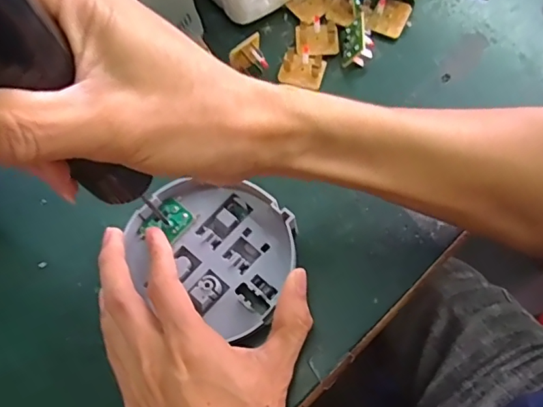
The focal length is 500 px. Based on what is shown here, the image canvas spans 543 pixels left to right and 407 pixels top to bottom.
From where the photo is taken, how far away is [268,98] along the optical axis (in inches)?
8.28

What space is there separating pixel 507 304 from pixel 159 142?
0.467m

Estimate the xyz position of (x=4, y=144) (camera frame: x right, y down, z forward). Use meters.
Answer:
(-0.083, -0.016, 0.168)

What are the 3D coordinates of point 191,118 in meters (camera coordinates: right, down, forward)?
(-0.028, -0.029, 0.192)

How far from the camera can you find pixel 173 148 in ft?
0.638

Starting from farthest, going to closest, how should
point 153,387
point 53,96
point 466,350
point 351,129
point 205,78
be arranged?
point 466,350
point 153,387
point 351,129
point 205,78
point 53,96

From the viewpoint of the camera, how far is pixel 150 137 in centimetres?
18.8

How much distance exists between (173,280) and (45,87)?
0.435 feet

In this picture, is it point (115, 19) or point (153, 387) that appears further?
point (153, 387)

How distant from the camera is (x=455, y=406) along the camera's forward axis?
1.488 ft

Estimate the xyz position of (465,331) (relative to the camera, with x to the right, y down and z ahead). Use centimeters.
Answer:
(20.6, 13.6, 49.3)

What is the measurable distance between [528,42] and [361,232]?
191 millimetres

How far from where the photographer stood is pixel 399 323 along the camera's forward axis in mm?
548

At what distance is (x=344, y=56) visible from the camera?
0.370 metres

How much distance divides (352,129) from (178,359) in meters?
0.141

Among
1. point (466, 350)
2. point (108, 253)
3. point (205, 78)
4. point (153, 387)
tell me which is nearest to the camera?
point (205, 78)

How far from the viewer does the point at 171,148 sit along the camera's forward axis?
194 millimetres

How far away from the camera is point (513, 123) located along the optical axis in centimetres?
23.7

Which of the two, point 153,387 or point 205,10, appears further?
point 205,10

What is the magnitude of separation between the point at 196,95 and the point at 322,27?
21.5cm

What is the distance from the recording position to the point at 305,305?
0.275 metres

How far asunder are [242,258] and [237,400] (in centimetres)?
9.4

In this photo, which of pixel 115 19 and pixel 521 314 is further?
pixel 521 314
